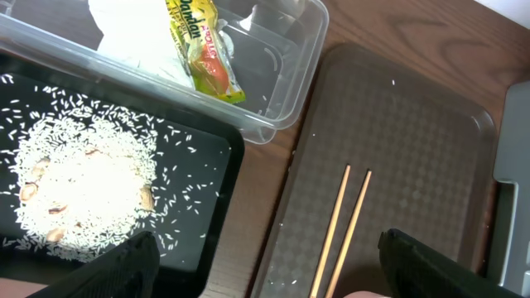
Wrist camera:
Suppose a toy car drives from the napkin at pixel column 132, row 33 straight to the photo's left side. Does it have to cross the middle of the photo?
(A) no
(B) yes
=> A
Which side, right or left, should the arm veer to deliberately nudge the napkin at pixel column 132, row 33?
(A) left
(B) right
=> A
